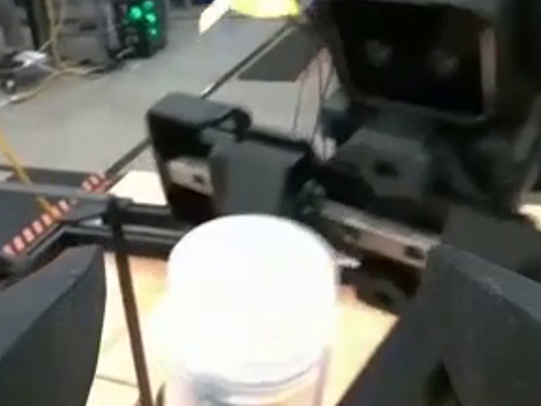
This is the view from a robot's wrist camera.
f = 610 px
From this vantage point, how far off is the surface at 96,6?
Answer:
approximately 439.1 cm
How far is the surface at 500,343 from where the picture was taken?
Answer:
approximately 8.8 cm
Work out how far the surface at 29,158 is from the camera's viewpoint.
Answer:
approximately 299.1 cm
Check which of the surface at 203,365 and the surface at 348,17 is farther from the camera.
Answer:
the surface at 348,17
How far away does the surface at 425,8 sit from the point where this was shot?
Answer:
approximately 14.9 cm
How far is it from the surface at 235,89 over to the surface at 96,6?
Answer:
approximately 147.3 cm
